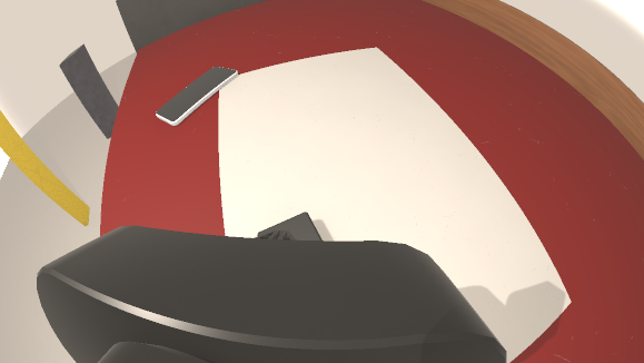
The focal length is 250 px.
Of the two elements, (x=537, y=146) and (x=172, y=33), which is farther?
(x=172, y=33)

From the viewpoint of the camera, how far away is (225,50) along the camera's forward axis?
1.527 feet

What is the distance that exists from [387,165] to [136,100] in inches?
19.25

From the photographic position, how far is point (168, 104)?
0.34 meters

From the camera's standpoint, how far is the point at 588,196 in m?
0.21

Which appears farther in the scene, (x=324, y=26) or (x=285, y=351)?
(x=324, y=26)

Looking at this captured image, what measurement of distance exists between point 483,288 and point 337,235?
141 mm

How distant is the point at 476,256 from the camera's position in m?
0.19

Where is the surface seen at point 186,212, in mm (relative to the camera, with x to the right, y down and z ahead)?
(-144, 33, 237)

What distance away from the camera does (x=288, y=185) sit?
0.814ft

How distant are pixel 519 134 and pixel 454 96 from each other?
0.383 ft

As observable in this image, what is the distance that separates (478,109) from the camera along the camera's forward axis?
0.31 meters

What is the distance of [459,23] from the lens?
0.54 meters

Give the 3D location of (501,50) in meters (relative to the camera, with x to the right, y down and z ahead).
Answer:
(0.444, -0.324, 0.447)

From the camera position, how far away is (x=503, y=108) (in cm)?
31.0

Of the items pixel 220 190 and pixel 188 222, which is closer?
pixel 188 222

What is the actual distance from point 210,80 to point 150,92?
15.9cm
